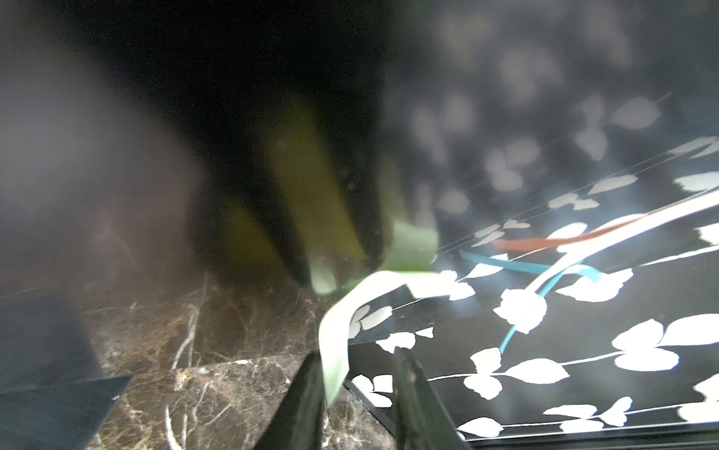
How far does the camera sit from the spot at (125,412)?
Roughly 24.1 centimeters.
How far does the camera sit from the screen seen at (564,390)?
Roughly 50.8 centimeters.
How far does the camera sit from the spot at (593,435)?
Roughly 56.5 centimeters.
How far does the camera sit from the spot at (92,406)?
Roughly 21.7 centimeters.
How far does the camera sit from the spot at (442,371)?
Roughly 53.3 centimeters.
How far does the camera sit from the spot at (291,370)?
Roughly 42.9 centimeters.
